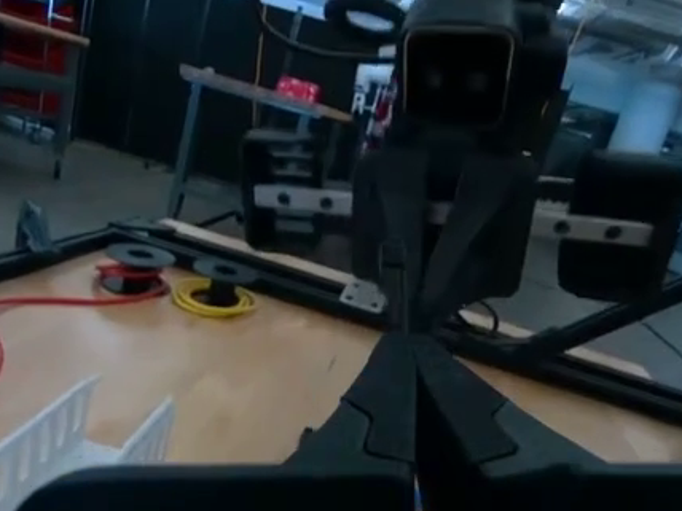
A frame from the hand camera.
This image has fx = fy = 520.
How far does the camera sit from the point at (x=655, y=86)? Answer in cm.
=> Roughly 439 centimeters.
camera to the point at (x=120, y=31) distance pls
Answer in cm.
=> Estimated at 413 centimeters.
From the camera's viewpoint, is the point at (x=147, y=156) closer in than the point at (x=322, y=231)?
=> No
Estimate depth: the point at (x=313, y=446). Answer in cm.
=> The depth is 6 centimeters.
